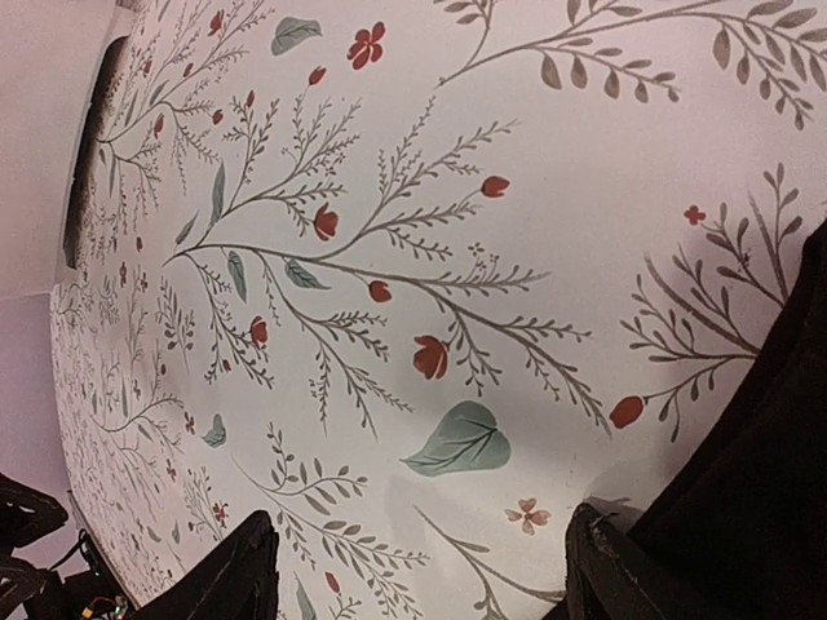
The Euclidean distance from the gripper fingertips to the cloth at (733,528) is 69 millimetres.
